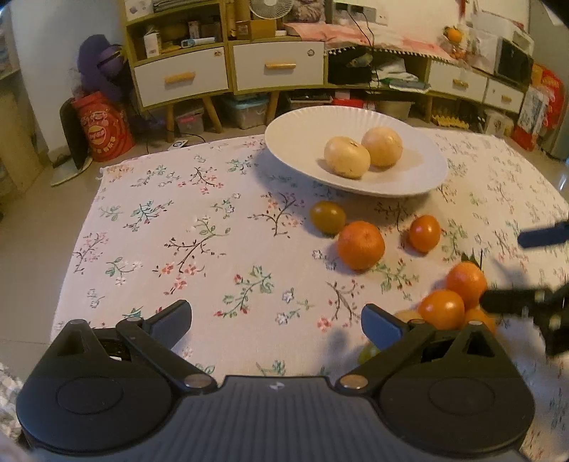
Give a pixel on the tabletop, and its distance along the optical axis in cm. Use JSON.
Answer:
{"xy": [213, 256], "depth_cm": 21.6}

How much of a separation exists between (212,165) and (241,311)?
0.652ft

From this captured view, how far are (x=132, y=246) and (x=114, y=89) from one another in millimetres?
1044

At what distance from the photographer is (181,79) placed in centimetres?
83.0

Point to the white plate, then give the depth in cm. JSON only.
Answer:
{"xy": [292, 135], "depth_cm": 29.9}

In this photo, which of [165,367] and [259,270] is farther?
[259,270]

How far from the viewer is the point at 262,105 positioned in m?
1.028

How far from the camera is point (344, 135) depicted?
12.96 inches

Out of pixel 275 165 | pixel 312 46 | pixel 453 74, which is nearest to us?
pixel 275 165

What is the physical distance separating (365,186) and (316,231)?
63 millimetres

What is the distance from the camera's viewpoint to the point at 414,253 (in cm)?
21.3

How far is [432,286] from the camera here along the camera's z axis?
0.624 ft

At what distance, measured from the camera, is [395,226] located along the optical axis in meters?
0.238

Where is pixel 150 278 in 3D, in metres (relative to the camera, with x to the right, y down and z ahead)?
(-0.104, 0.029, 0.201)

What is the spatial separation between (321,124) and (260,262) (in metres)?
0.221

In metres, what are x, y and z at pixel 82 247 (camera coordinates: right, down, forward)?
(-0.204, 0.004, 0.225)

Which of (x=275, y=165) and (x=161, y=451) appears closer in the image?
(x=161, y=451)

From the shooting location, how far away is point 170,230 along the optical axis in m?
0.235

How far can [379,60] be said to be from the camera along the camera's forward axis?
3.000ft
